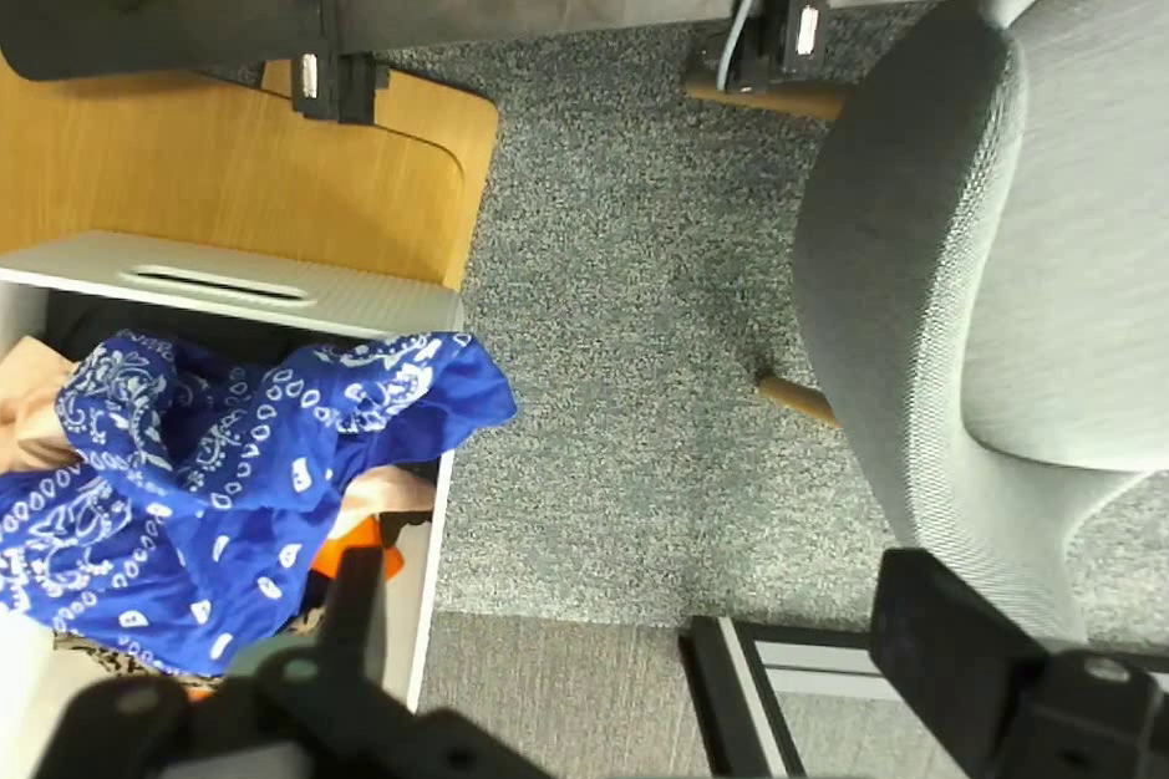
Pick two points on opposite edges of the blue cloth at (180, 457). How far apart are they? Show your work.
Physical size ≈ 19.0 cm
Edge pixels: (93, 352), (299, 601)
Size in the image = √((299 - 93)² + (601 - 352)²) = 323 px
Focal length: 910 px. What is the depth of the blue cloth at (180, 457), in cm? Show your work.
Depth = focal length × physical size / size in the image = 910 × 19.0 / 323 = 53.5 cm
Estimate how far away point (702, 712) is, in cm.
136.9
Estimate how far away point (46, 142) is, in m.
0.599
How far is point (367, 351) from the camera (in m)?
0.437
